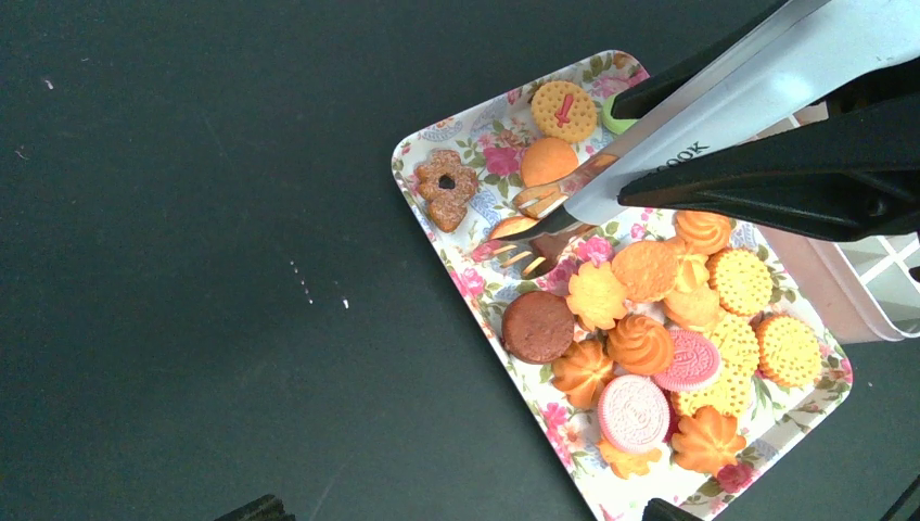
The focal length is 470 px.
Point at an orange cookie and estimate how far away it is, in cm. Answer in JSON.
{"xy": [643, 265], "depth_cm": 30.9}
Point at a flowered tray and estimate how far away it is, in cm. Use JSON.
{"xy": [489, 132], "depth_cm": 33.1}
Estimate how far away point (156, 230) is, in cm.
27.7
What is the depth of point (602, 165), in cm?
18.0
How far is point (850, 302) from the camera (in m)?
0.30
